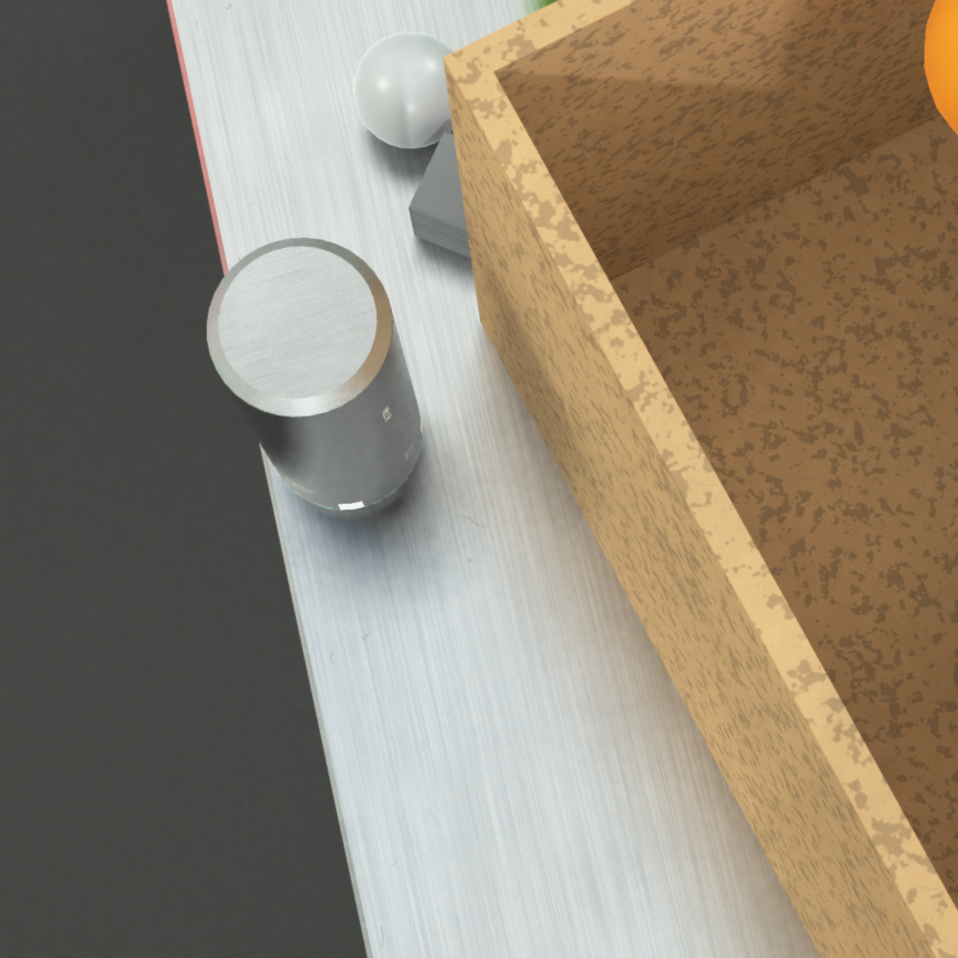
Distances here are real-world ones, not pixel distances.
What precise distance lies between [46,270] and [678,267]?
34.75 inches

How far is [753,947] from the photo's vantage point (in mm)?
689

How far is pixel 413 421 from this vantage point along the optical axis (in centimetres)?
69.1

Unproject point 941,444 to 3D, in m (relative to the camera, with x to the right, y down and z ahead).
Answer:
(0.156, -0.012, 0.720)

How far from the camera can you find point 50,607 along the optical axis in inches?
58.12

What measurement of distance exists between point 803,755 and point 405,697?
8.73 inches

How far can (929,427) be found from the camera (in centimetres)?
72.2

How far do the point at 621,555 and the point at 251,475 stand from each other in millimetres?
841

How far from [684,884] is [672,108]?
253 mm

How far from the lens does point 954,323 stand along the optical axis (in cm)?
73.0

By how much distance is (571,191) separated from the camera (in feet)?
2.076

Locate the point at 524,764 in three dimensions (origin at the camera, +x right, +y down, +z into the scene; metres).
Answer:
(0.015, 0.094, 0.705)

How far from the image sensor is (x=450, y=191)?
28.32 inches

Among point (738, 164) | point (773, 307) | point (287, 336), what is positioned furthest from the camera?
point (773, 307)

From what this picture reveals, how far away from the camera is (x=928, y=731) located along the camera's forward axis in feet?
2.294

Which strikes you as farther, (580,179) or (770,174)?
(770,174)

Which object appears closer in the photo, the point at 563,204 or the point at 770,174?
the point at 563,204

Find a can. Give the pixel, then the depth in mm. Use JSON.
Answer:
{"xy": [317, 371], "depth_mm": 599}
